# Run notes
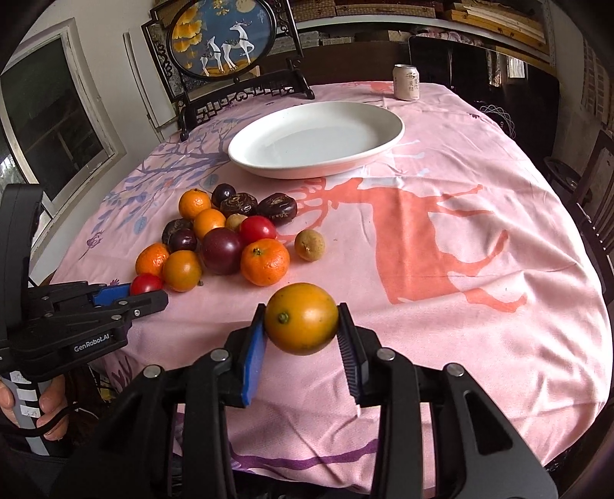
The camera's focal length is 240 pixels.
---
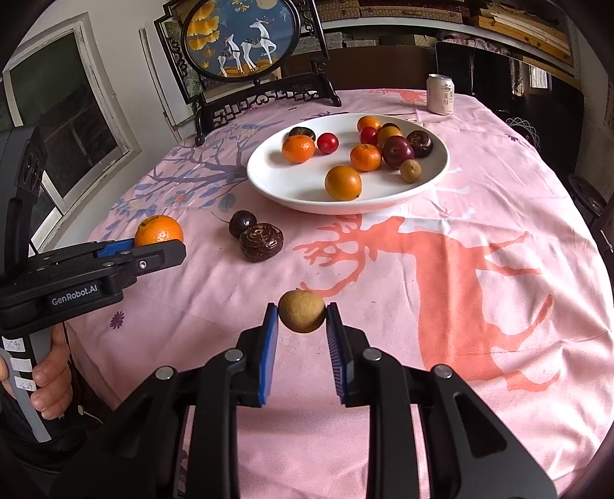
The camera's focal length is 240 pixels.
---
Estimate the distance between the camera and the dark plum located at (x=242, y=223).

0.230 meters or so.

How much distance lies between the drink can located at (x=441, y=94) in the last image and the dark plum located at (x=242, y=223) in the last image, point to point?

About 0.477 meters apart.

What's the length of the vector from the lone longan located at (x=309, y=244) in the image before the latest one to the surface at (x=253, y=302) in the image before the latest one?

roughly 0.062 meters

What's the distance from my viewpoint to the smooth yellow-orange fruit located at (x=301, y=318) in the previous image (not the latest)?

0.096 meters or so.

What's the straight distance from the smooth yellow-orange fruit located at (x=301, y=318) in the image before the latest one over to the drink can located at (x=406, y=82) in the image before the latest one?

~0.565 meters

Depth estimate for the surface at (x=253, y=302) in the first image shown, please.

It's about 0.177 meters away.

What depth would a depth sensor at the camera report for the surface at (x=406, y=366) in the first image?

It's 0.067 meters away.

